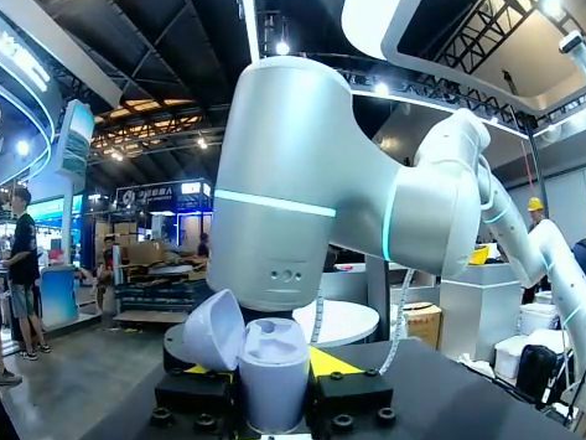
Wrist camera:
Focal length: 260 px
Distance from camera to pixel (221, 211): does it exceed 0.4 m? No.
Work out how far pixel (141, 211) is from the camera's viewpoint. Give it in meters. 5.305 m.
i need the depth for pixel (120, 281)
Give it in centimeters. 294.6 cm.
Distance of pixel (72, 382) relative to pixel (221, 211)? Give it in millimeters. 2033 mm.
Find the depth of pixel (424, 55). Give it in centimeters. 288.7 cm.
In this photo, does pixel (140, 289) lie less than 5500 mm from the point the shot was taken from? Yes.
